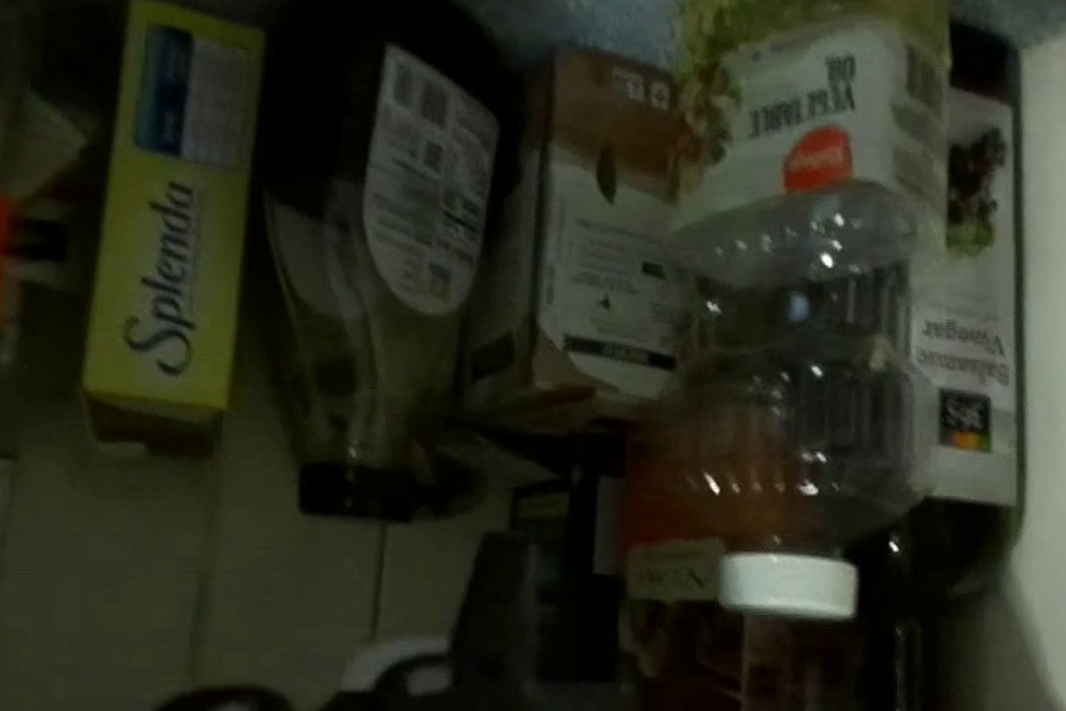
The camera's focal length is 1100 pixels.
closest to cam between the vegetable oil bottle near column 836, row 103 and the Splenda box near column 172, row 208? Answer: The vegetable oil bottle is closer to the camera.
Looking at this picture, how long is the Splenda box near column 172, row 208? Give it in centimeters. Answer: Roughly 16.3 centimeters at its longest.
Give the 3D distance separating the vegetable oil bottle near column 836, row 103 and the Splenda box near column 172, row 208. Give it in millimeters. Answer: That's roughly 235 millimeters.
